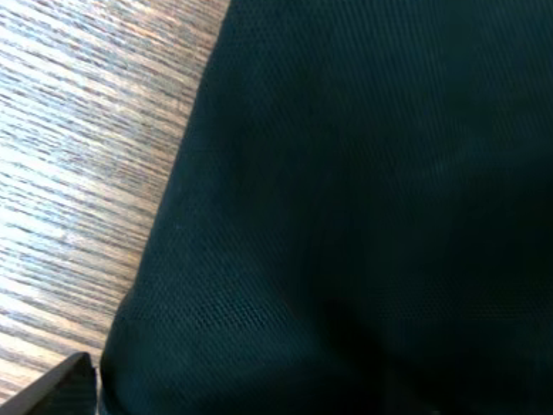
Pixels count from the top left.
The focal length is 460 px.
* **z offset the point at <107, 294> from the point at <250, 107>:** 22 mm
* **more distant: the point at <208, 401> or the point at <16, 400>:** the point at <208, 401>
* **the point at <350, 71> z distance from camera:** 81 mm
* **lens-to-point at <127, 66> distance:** 83 mm
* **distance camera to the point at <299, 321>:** 91 mm
